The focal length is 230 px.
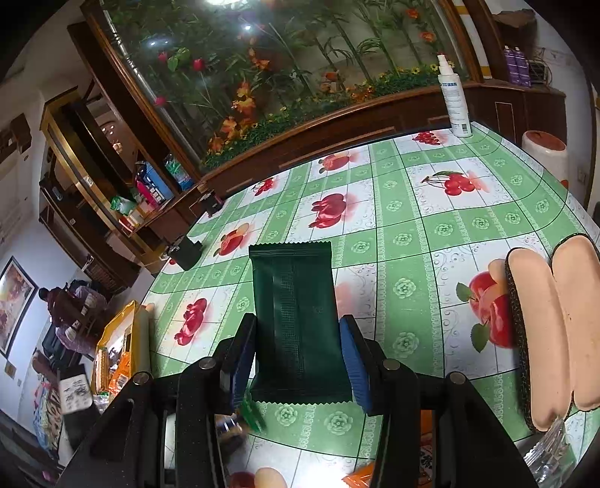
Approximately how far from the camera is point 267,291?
126 mm

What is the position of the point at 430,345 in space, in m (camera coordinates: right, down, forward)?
(0.108, 0.070, 0.154)

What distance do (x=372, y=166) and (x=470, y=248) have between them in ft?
0.862

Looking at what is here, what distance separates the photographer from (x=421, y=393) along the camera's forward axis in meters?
0.063

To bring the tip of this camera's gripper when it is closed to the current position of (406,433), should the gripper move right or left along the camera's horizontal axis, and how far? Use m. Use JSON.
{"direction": "right", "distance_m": 0.030}

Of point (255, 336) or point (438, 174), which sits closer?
point (255, 336)

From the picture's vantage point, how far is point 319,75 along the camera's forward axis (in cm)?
89.0

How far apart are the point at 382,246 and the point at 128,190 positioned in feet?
7.783

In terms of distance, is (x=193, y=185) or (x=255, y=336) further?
(x=193, y=185)

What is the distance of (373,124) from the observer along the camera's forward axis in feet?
3.113

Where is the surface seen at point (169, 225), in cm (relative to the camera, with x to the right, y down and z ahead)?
(-94.5, -25.3, 152.2)

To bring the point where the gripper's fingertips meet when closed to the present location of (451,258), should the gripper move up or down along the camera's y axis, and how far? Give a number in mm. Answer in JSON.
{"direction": "up", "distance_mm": 37}

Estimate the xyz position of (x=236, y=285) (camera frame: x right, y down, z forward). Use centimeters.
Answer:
(-9.1, 3.9, 33.8)

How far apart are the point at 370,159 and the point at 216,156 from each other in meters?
1.193

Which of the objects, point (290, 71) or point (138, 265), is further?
point (138, 265)

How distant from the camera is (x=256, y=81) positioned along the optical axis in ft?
3.048

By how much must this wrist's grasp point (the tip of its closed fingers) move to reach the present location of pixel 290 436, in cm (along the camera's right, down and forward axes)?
(-0.6, 11.4, 2.4)

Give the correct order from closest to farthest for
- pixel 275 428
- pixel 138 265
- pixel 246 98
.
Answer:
pixel 275 428
pixel 246 98
pixel 138 265

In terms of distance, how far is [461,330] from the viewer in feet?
0.480

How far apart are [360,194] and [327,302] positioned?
269 millimetres

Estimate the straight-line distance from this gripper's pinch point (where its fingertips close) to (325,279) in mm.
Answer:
29

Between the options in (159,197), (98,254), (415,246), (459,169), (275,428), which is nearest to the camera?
(275,428)

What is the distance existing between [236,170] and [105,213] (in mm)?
1587

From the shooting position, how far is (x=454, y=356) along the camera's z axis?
136 mm

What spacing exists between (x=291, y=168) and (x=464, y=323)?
53.0cm

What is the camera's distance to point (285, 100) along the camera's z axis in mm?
1019

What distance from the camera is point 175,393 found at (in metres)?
0.064
